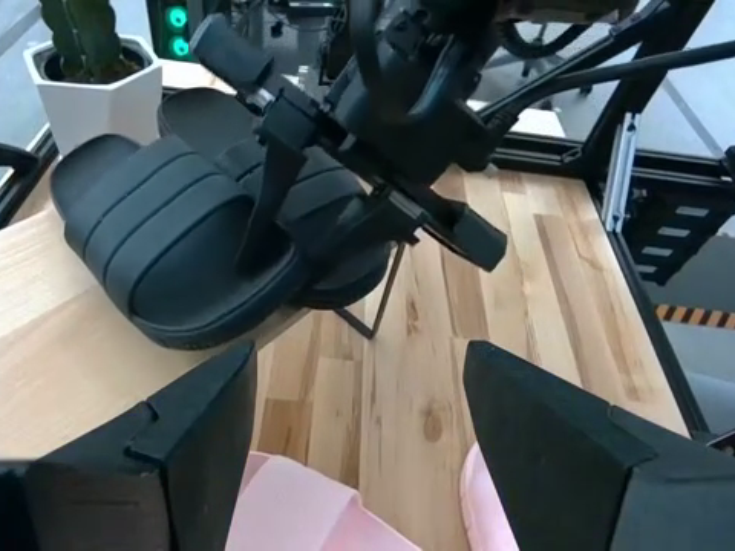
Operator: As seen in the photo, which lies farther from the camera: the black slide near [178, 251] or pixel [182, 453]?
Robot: The black slide near [178, 251].
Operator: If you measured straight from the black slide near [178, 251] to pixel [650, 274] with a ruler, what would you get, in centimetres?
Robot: Around 86.0 cm.
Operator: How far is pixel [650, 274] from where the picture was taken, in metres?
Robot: Around 0.898 m.
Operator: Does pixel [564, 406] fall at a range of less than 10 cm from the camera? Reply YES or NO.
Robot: YES.
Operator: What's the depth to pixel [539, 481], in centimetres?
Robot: Around 8.0 cm.
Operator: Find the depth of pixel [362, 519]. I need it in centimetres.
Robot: Around 34.5 cm.
